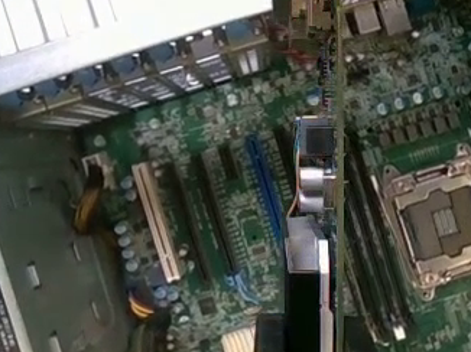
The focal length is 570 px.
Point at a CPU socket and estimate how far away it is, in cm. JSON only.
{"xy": [441, 215], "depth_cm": 40.9}
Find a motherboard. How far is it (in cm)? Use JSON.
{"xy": [470, 287], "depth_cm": 41.2}
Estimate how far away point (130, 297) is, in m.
0.384
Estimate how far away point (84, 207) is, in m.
0.343
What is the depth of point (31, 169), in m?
0.327
